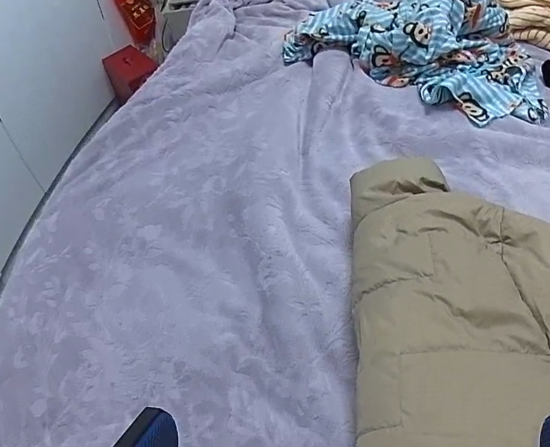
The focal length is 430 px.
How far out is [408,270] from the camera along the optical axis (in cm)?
36.5

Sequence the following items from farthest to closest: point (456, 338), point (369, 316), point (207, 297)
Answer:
1. point (207, 297)
2. point (369, 316)
3. point (456, 338)

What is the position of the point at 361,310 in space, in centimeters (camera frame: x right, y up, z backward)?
(7.7, -7.8, -38.0)

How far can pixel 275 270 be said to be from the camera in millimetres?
509

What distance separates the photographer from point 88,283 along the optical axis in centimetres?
54.6

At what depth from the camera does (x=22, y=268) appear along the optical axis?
1.905 feet

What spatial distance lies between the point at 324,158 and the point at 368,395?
1.317 feet

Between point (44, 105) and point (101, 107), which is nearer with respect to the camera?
point (44, 105)

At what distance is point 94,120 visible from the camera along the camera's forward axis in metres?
1.930

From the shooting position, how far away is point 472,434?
256 mm

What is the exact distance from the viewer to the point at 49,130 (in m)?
1.653

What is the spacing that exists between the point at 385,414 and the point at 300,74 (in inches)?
26.63

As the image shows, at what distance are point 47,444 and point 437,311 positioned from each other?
440mm

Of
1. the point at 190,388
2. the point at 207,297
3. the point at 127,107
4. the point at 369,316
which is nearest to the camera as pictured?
the point at 369,316

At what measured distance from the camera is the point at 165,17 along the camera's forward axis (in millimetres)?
1843

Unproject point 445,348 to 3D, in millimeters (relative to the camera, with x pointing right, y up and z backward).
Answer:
(130, -95, -307)

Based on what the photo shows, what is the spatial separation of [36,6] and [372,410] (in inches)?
73.18

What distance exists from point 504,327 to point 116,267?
47.0 centimetres

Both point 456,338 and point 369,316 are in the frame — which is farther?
point 369,316

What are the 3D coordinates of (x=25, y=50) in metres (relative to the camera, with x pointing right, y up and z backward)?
(-1.009, 0.704, -1.420)

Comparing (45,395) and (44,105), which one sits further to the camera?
(44,105)

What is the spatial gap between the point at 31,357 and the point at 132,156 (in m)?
0.355

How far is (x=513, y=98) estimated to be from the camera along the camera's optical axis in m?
0.665
